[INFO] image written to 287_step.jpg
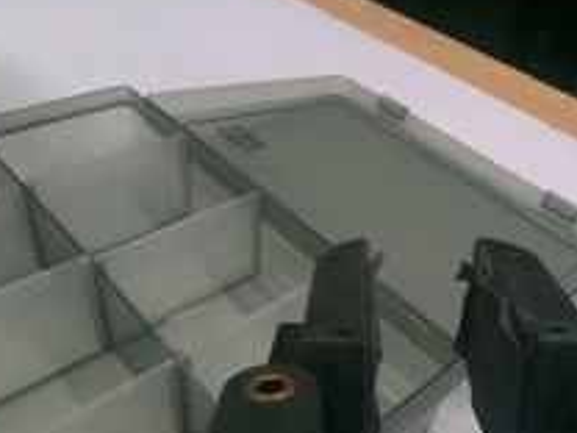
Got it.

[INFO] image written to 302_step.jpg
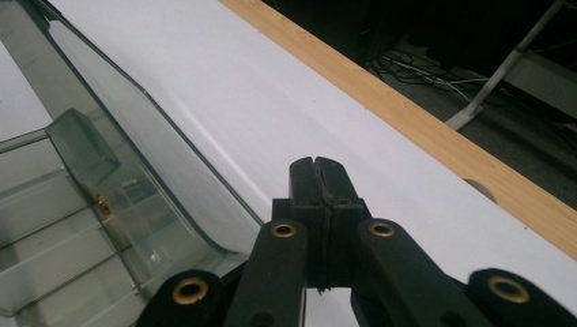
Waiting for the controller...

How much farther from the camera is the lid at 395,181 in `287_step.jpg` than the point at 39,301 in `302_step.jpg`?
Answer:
12.5 cm
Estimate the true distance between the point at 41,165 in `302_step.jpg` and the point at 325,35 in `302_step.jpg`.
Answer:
around 147.5 cm
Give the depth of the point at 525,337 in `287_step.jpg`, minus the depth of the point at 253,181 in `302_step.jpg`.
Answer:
-19.4 cm
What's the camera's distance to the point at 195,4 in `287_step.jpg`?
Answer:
around 47.8 cm
